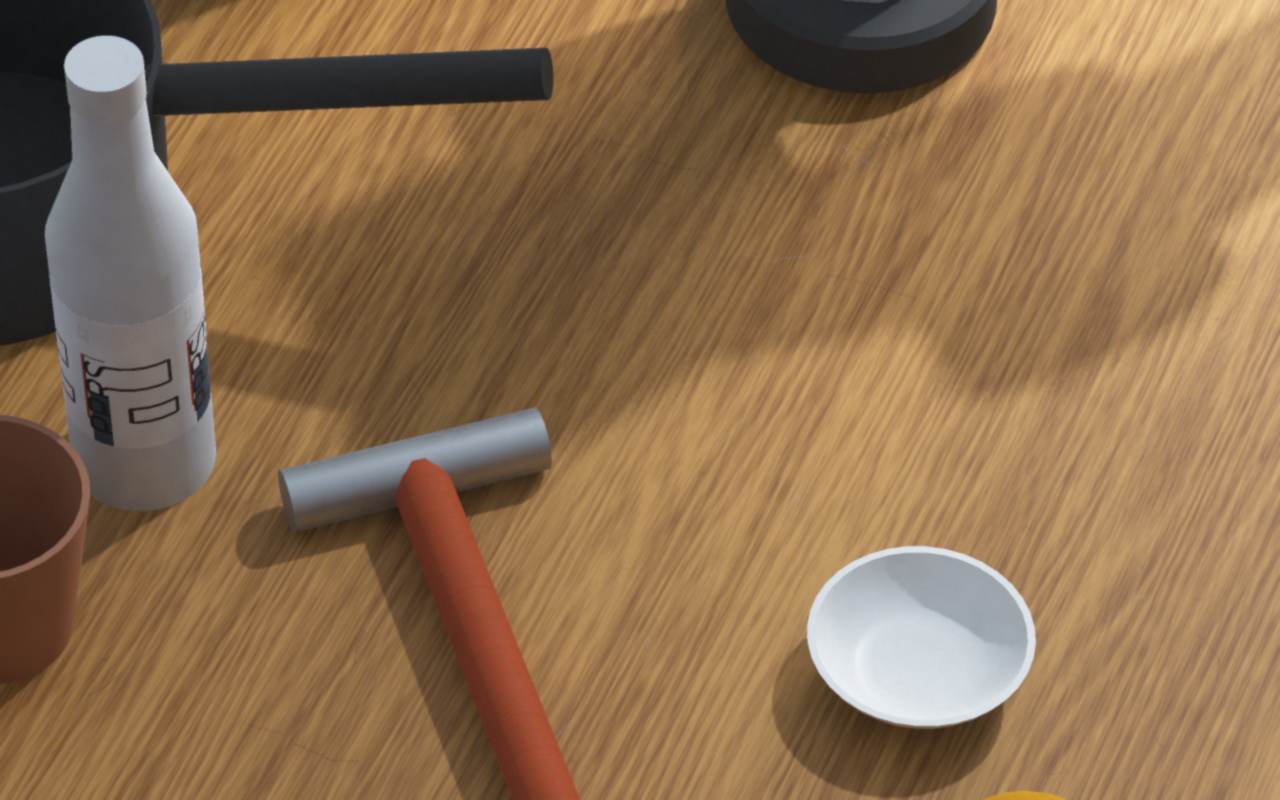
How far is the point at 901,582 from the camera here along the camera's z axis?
1.97 metres

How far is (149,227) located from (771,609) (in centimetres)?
30.0

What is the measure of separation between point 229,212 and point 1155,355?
1.333ft

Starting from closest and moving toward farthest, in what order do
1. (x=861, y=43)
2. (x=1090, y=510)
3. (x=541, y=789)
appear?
(x=541, y=789)
(x=1090, y=510)
(x=861, y=43)

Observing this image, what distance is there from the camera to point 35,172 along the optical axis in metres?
2.12

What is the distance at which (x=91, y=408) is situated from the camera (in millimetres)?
1962

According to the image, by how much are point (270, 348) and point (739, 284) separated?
20.4 cm

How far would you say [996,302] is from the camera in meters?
2.09

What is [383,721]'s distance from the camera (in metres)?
1.93

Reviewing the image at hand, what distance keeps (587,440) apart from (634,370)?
44 mm

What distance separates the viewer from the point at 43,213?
2.01m

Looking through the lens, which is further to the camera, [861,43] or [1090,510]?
[861,43]

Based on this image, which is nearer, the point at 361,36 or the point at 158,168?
the point at 158,168

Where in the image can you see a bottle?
(128, 295)

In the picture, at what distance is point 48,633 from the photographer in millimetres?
1930

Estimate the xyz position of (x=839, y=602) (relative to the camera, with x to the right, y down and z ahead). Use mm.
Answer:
(80, 82, 1956)

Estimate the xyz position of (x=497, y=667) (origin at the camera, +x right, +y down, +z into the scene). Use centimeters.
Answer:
(-5.6, 10.6, 192.1)

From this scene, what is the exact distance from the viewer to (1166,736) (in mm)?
1934
